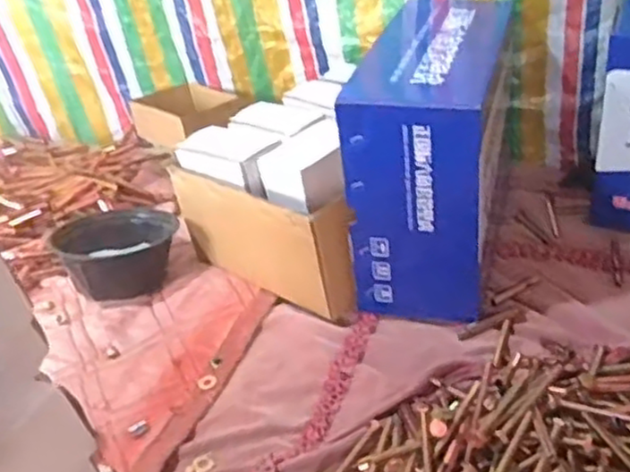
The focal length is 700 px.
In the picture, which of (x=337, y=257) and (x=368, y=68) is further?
(x=368, y=68)

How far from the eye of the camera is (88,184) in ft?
3.92

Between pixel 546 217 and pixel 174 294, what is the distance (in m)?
0.56

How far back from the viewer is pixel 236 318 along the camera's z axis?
0.92m

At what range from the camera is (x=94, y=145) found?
1.51 m

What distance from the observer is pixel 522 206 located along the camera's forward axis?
1.06 metres

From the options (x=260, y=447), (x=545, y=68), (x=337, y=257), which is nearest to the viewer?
(x=260, y=447)

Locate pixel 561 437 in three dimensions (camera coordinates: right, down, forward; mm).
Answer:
(219, 181, 600)

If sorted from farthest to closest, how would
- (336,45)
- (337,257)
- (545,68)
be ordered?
(336,45)
(545,68)
(337,257)

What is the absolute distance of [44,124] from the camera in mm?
1528

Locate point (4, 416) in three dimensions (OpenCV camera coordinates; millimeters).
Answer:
(-217, 128, 542)

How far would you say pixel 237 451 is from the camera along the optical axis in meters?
0.76

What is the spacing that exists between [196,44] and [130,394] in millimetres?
657

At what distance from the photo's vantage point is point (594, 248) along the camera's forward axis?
961 millimetres

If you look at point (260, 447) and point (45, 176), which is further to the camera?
point (45, 176)

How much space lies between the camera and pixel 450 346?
84.7cm

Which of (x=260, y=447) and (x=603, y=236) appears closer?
(x=260, y=447)

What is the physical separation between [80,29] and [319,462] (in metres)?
0.97

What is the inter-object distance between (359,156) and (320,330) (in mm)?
242

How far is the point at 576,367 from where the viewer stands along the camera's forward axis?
2.496ft

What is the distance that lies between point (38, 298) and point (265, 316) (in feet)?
1.06

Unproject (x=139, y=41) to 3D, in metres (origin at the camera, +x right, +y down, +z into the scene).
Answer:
(-0.312, -0.354, 1.317)

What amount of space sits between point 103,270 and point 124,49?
541mm
